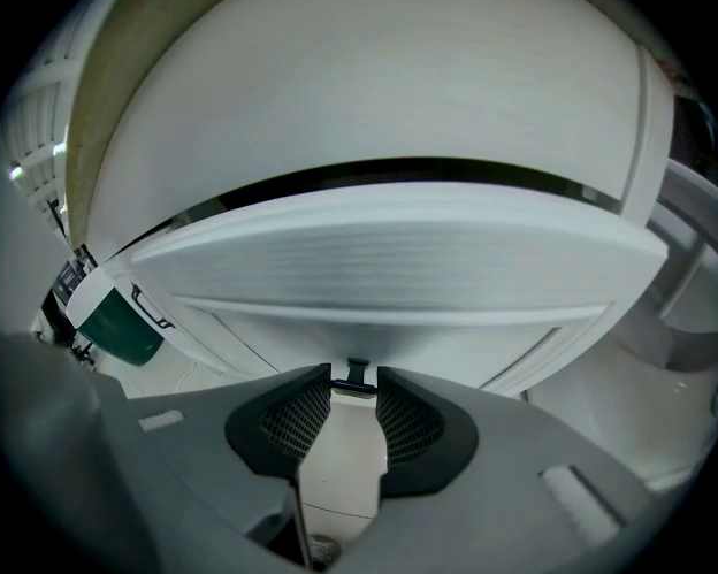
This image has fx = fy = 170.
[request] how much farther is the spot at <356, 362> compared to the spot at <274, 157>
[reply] around 0.056 m
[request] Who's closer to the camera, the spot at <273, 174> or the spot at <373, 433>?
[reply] the spot at <273, 174>
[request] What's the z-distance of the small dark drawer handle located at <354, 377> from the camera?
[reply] around 0.107 m
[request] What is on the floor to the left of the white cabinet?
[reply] A green and white container is on the floor to the left of the cabinet.
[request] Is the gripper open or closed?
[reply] The gripper is open, with a gap between its two black fingertips.
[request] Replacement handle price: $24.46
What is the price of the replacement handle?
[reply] The replacement handle costs $24.46.
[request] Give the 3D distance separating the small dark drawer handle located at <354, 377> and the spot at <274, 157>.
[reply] around 0.128 m
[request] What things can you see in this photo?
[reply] I can see a white drawer or cabinet front, dark handles, a green and white container, a pale floor and a grey gripper with black fingertips.
